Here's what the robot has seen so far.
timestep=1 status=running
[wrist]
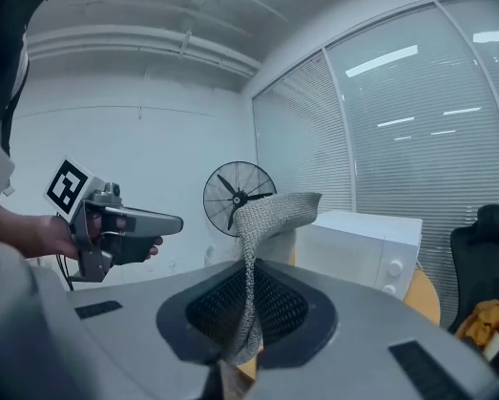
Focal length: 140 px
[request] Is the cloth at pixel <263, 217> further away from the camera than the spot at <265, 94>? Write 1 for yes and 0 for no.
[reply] 0
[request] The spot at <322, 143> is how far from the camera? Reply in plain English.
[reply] Close to 3.5 feet.
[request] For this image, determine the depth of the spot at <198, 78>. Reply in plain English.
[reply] Somewhere near 4.9 feet.
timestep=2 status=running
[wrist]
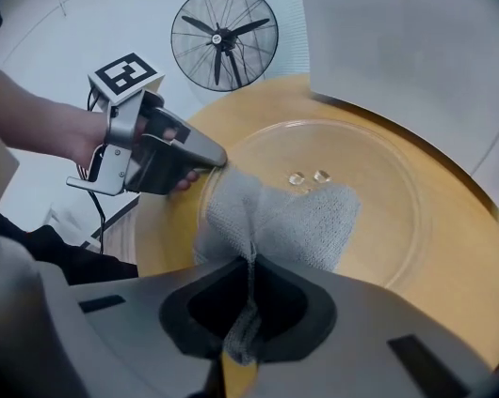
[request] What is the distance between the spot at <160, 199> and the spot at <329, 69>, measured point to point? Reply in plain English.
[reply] roughly 1.3 feet
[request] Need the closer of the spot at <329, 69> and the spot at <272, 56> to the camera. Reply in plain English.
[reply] Should be the spot at <329, 69>.
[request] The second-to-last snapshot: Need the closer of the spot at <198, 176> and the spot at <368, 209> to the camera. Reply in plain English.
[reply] Closer: the spot at <368, 209>
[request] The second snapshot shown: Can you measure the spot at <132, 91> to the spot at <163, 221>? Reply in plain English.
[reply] About 0.5 feet apart.
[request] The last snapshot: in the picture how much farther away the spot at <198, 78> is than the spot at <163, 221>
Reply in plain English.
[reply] I'd say 2.2 feet.
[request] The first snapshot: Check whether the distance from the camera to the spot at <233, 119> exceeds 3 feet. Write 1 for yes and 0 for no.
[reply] 1
